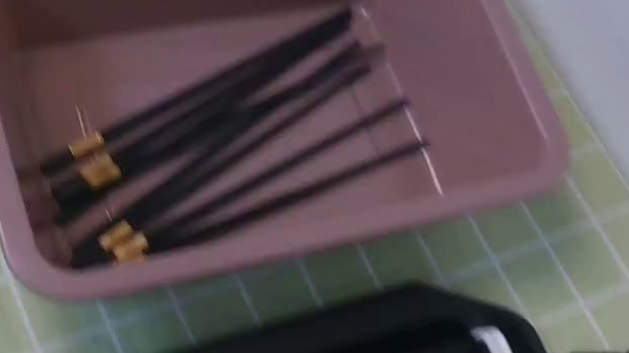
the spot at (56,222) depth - 48.4 cm.
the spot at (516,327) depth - 53.4 cm.
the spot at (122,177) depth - 51.7 cm.
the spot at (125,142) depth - 52.9 cm.
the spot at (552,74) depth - 64.1 cm.
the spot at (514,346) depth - 52.9 cm.
